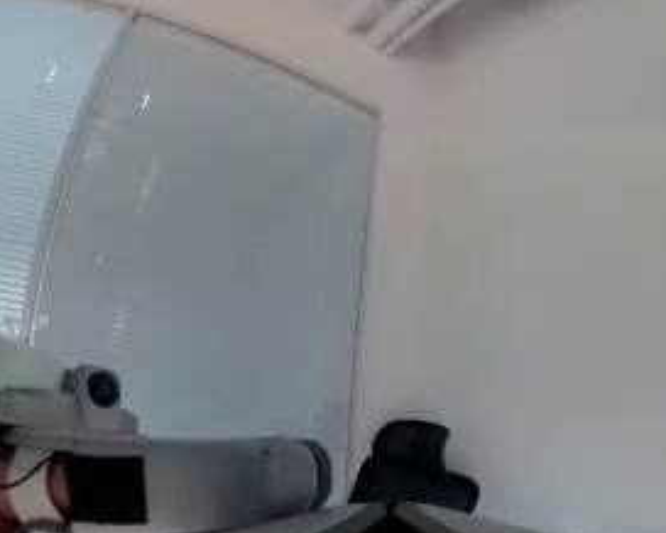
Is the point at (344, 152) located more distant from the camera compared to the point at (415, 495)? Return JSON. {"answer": true}
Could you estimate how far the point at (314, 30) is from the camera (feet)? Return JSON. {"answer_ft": 5.4}
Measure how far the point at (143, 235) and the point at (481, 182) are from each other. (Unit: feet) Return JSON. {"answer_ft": 4.3}
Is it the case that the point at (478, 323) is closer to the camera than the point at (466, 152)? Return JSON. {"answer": true}
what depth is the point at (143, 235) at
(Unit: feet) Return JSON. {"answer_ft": 3.9}
